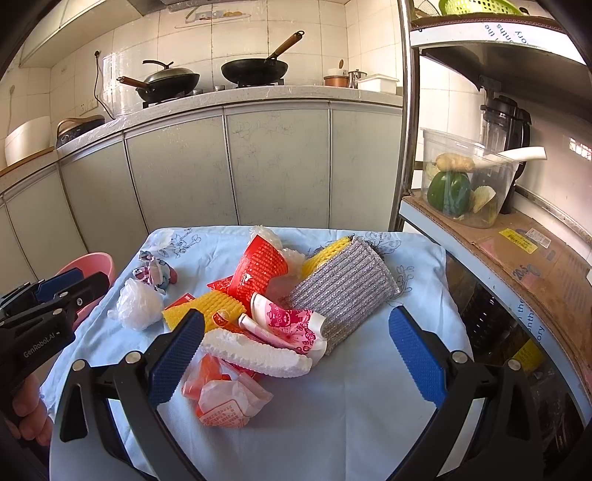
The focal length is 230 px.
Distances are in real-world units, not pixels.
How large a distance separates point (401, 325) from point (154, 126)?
2.895 ft

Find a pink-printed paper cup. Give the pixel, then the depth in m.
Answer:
(292, 326), 0.207 m

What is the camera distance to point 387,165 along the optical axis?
945 millimetres

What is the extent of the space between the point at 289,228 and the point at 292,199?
1.803 ft

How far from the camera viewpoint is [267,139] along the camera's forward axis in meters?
0.763

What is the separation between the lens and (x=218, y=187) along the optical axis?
31.85 inches

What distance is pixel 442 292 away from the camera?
248 millimetres

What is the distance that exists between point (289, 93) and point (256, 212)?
1.597ft

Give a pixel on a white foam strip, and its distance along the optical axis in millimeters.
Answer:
(258, 355), 171 millimeters

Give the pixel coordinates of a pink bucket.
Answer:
(92, 266)

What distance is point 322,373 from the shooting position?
193 mm

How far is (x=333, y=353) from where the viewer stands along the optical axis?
0.696 ft

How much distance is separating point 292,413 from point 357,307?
0.443 feet

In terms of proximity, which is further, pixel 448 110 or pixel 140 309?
pixel 448 110

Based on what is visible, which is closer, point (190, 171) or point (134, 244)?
point (190, 171)

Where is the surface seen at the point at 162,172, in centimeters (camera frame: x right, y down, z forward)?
(-49.6, -26.4, 71.2)

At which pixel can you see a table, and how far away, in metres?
[333, 425], 0.147 metres

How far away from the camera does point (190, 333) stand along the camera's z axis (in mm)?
92

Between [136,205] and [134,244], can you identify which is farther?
[134,244]

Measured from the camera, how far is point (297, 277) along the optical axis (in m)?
0.289

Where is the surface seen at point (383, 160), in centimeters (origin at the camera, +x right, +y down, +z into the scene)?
(39.4, -37.9, 92.5)
